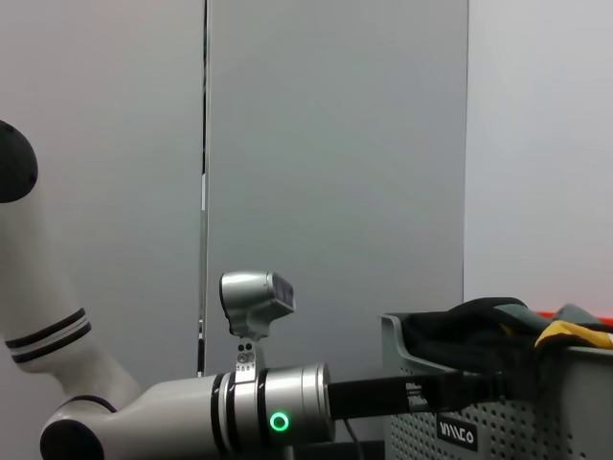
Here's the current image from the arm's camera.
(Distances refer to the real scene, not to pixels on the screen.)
the spot at pixel (x=587, y=425) → the spot at pixel (x=223, y=145) length - 53 centimetres.
the spot at pixel (x=96, y=24) range from camera - 71 centimetres.
true distance the spot at pixel (x=171, y=122) to the spot at pixel (x=96, y=24) - 14 centimetres.
the spot at pixel (x=42, y=174) distance from the spot at pixel (x=424, y=133) - 51 centimetres.
